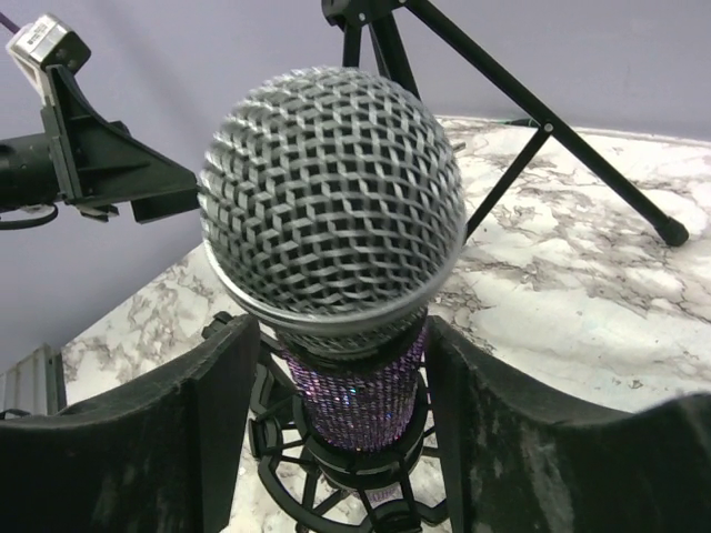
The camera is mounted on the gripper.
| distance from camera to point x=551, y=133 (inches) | 13.5 |
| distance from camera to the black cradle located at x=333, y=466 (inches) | 6.1 |
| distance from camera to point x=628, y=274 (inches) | 14.8 |
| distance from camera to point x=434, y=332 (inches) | 4.9 |
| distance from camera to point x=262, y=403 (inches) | 7.4 |
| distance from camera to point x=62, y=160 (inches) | 12.2 |
